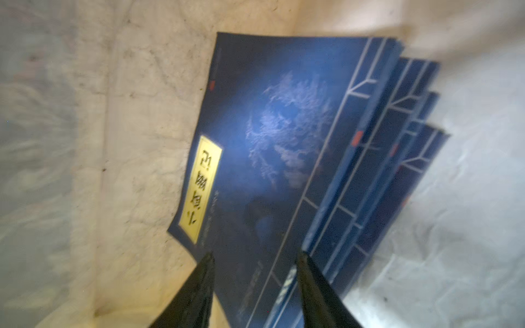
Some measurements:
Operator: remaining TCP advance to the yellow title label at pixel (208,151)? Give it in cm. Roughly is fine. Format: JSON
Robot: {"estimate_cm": 9}
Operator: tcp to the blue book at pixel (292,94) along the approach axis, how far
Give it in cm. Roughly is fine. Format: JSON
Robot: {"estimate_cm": 5}
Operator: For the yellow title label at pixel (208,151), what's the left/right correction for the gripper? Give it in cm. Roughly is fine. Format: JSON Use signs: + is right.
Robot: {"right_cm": -5}
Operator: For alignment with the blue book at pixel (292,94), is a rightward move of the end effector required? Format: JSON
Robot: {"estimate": true}
